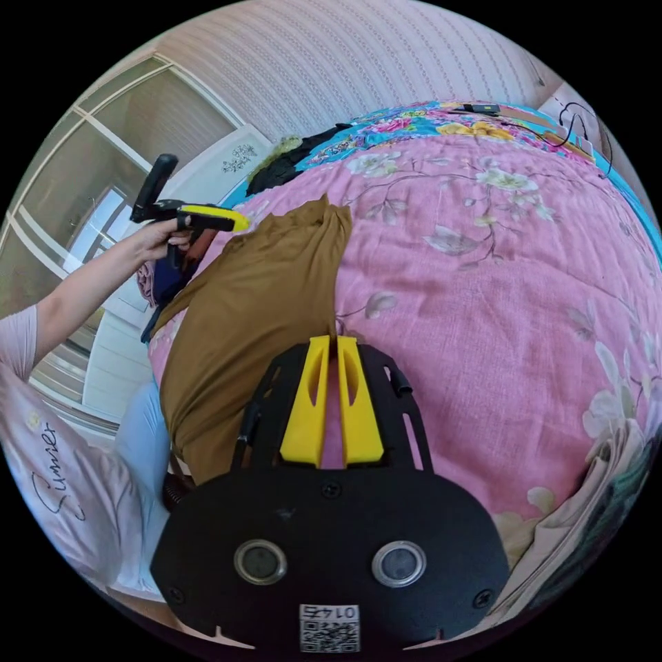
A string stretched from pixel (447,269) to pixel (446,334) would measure 7.2 cm.
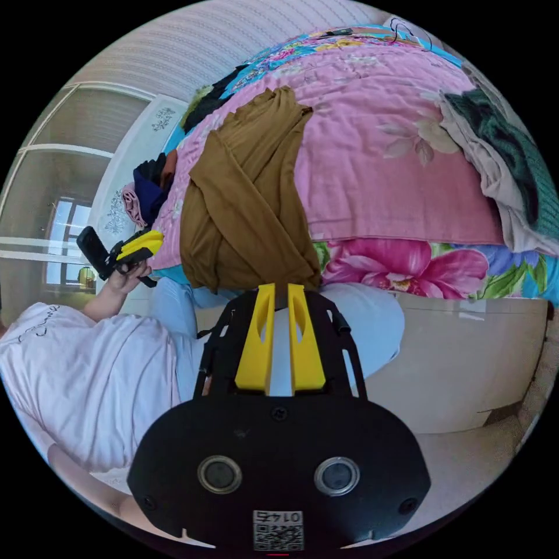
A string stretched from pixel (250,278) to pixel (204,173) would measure 38.1 cm.
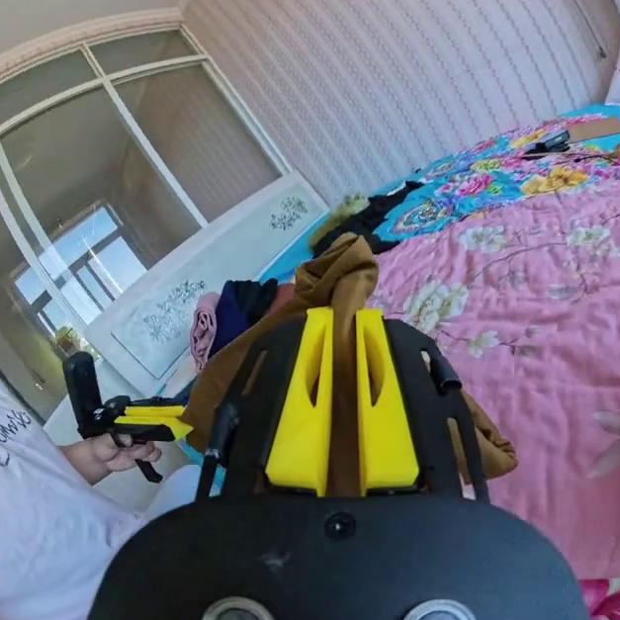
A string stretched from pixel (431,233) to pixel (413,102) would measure 137.4 cm.
